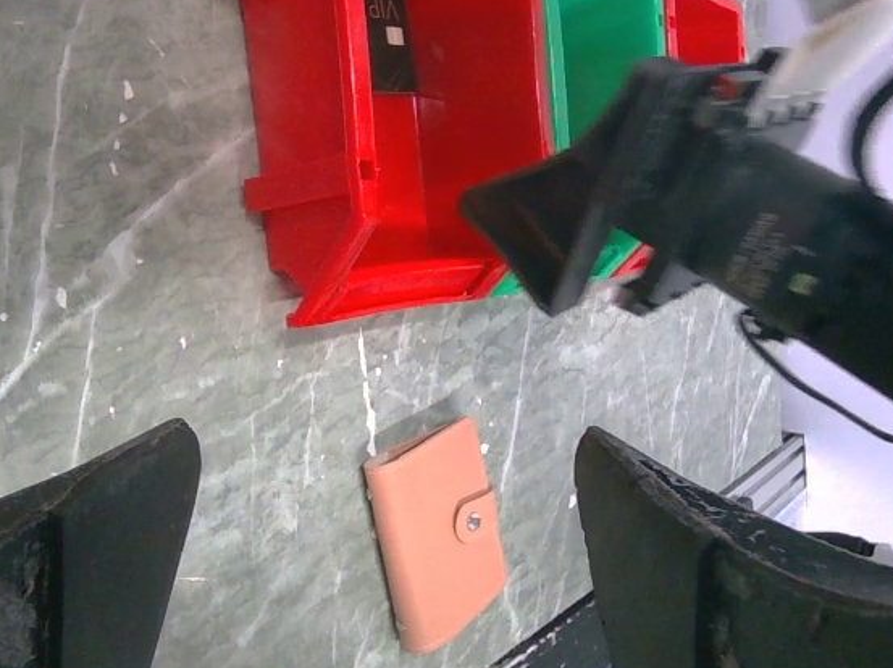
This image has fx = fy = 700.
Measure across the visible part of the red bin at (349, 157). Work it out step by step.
Actual size ≈ 12.9 cm
Edges: (259, 143), (548, 111)
Apparent size = sqrt((548 - 259)^2 + (143 - 111)^2) = 291 px
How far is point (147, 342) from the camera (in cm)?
27.0
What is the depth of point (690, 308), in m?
0.605
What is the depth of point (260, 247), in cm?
30.5
